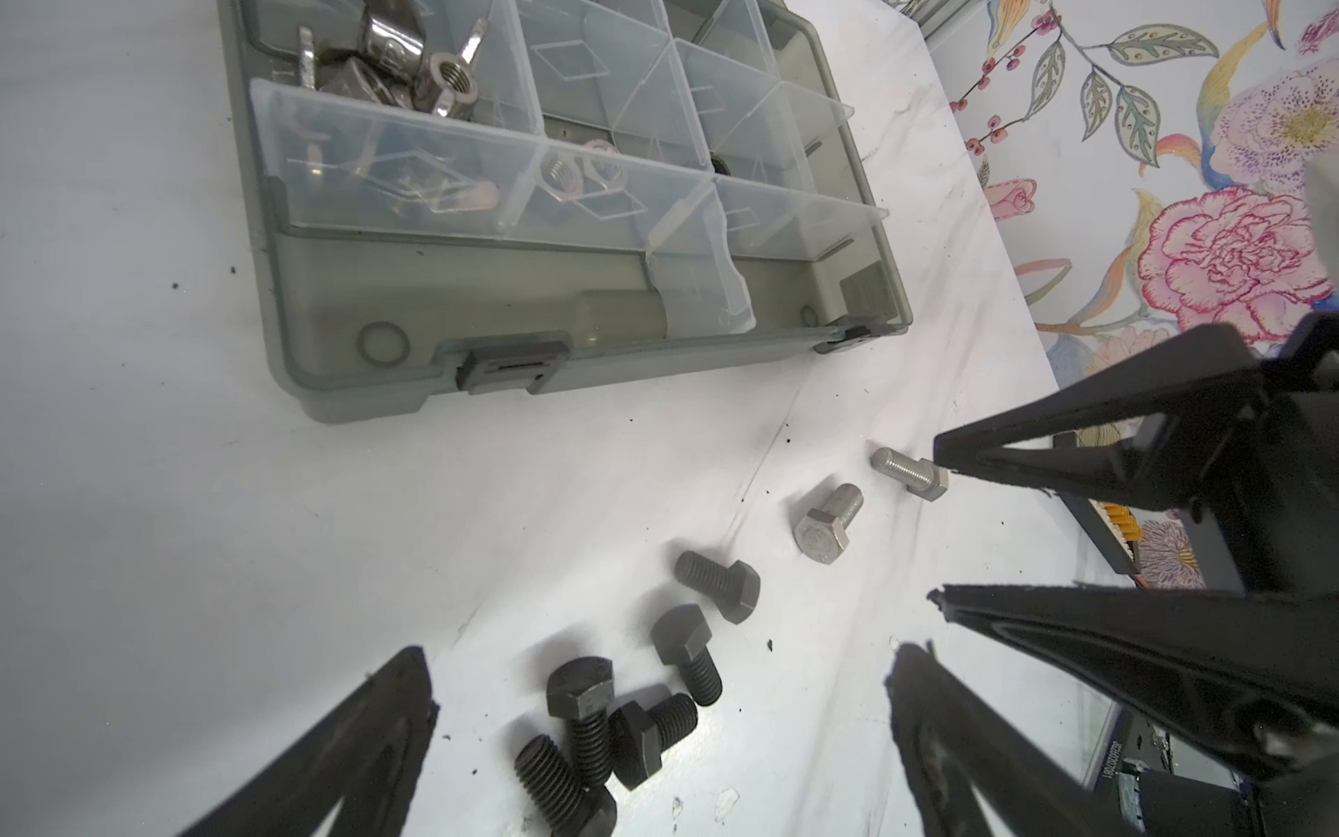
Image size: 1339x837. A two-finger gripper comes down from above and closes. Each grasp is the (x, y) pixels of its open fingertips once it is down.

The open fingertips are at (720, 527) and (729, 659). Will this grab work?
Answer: Yes

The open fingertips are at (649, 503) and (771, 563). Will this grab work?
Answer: No

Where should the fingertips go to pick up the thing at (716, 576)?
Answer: [[639, 546], [767, 596]]

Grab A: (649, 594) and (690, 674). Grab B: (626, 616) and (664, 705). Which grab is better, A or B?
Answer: A

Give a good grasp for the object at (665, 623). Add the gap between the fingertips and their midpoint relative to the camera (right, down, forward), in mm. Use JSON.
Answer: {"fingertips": [[650, 596], [692, 669]], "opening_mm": 33, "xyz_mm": [4, 86, 191]}

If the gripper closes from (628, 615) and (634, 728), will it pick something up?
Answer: No

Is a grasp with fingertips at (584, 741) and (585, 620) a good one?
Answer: Yes

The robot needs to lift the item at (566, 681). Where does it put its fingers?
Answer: [[568, 617], [578, 749]]

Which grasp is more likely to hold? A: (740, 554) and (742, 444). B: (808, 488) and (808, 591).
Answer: B

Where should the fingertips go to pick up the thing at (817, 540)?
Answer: [[796, 596], [819, 485]]

